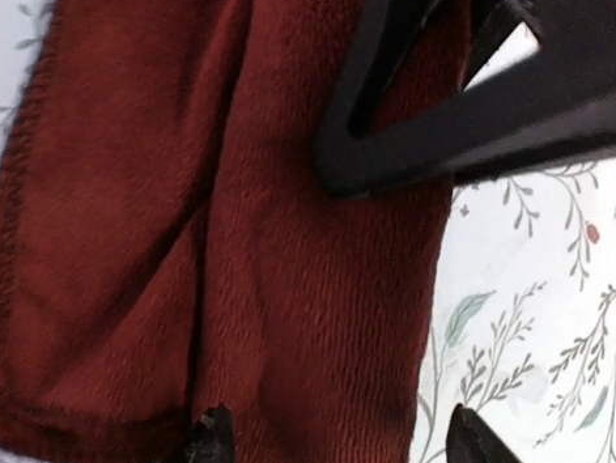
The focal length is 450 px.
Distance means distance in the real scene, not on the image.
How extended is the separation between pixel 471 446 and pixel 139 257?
0.101 metres

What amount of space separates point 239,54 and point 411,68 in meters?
0.057

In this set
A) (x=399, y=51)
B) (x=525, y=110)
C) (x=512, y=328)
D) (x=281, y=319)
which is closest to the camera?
(x=525, y=110)

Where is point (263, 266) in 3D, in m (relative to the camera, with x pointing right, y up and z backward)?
(-0.011, -0.009, -0.111)

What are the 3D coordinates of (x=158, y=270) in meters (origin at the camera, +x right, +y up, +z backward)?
(-0.044, -0.012, -0.125)

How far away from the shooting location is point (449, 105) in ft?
0.232

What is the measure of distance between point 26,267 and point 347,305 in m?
0.096

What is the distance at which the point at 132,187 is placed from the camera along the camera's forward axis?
0.406ft

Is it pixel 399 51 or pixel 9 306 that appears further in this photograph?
pixel 9 306

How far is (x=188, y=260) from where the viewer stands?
0.126 metres

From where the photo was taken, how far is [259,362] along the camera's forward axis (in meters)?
0.116

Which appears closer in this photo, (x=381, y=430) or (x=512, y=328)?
(x=381, y=430)

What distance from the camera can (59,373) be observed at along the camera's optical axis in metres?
0.119

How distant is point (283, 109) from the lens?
0.348 ft

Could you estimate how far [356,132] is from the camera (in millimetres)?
95

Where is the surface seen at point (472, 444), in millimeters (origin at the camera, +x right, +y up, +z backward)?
(31, -42, -76)

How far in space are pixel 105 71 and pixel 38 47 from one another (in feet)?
0.086

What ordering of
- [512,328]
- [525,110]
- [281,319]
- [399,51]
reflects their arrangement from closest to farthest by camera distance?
[525,110], [399,51], [281,319], [512,328]

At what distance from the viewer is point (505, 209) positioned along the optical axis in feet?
0.514

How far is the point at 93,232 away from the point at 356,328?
80 millimetres

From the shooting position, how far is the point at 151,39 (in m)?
0.121

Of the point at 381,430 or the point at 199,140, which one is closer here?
the point at 381,430
